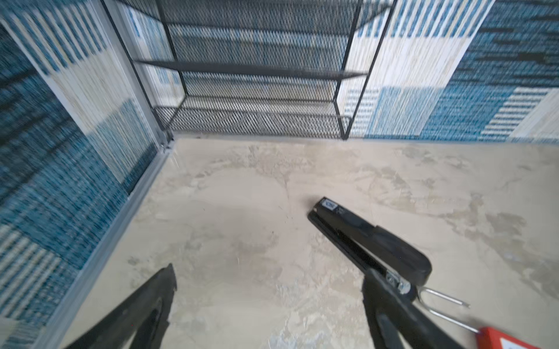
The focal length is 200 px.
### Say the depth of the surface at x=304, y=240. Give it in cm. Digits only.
29

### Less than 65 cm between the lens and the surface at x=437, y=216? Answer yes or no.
yes

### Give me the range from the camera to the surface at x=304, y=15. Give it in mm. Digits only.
342

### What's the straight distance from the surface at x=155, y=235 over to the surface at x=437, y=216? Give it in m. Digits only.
0.45

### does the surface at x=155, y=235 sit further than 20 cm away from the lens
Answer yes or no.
yes

